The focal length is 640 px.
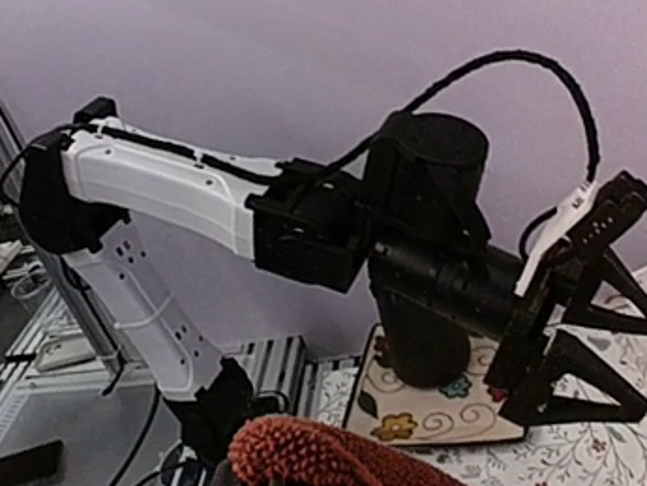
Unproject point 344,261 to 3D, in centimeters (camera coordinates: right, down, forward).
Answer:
(1.3, 1.2, 42.0)

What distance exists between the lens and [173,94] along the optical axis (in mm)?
720

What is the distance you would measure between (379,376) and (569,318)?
36.2 cm

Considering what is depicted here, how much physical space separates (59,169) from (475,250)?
1.074 ft

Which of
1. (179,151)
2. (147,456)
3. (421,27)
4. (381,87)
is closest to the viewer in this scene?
(179,151)

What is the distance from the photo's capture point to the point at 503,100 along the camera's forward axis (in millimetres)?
686

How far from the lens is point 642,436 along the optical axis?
1.914 ft

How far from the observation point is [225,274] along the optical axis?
0.870 m

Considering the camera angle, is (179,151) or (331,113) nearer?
(179,151)

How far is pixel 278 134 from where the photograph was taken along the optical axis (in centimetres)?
73.7

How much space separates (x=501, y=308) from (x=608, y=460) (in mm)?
311

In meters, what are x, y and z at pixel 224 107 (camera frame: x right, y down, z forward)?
(-0.115, -0.156, 0.724)

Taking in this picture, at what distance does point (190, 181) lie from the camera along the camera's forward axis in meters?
0.454

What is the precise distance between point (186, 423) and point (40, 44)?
48.1 cm

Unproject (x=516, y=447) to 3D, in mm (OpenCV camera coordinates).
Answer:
(205, 218, 635)

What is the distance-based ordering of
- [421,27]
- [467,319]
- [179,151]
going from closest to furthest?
[467,319] < [179,151] < [421,27]

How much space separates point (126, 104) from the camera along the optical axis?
73.6 centimetres

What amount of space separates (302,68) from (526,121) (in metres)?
0.262

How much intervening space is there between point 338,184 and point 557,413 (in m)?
0.216

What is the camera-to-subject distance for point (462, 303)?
404 millimetres

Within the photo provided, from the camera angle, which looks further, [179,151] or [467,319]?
[179,151]

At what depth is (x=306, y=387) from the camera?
2.755ft

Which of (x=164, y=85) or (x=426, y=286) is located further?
(x=164, y=85)
